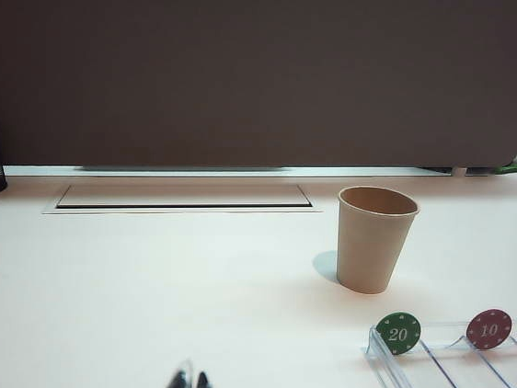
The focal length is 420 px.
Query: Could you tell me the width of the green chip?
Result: 3.1 centimeters.
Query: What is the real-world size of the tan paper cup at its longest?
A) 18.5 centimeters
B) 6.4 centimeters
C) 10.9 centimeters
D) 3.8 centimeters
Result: C
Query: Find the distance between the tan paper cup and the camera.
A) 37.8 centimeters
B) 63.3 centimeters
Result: A
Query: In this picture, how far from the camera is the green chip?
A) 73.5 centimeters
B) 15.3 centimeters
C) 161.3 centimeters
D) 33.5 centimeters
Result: D
